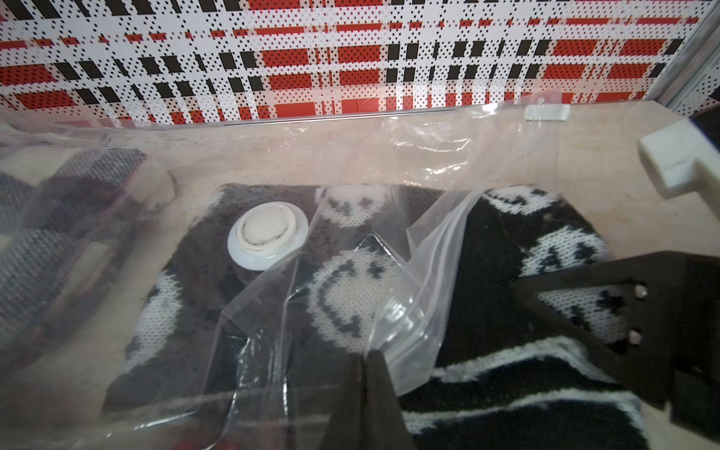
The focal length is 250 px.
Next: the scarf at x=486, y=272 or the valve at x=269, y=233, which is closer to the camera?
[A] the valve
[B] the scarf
[B]

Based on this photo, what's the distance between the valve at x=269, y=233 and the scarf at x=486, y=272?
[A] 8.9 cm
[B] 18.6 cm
[B]

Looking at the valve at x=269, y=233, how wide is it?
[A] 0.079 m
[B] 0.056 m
[A]

